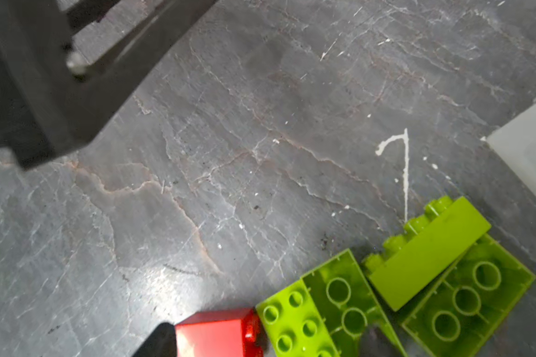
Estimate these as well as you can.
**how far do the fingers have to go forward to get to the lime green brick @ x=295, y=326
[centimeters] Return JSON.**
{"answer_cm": 5.6}

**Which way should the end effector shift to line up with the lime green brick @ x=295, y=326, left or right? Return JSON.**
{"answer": "right"}

